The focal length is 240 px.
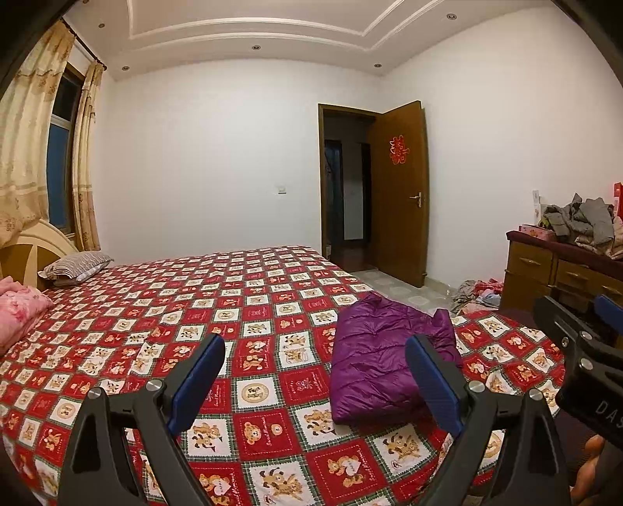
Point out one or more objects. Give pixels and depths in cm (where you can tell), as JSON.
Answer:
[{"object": "striped pillow", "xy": [75, 264]}, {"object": "wide bed", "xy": [249, 312], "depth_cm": 74.1}]

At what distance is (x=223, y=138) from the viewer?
217.2 centimetres

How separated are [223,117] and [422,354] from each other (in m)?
2.811

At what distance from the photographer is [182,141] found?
202.5cm

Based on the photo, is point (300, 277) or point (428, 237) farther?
point (428, 237)

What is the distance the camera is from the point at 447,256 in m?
2.153

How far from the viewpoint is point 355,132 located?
119.12 inches

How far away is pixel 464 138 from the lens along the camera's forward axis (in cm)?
161.3

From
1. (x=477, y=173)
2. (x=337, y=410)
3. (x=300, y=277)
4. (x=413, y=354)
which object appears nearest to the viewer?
(x=413, y=354)

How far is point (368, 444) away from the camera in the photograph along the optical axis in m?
0.294

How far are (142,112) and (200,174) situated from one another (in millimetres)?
1165

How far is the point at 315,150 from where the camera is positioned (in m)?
2.522

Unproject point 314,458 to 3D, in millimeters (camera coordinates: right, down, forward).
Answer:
(3, 284, 275)

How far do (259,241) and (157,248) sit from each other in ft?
3.840

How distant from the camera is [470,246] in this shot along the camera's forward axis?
1.841 m

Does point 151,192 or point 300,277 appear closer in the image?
point 300,277

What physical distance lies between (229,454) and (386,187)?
3.050 metres

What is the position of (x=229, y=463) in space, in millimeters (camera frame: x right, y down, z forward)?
(-124, 290, 251)
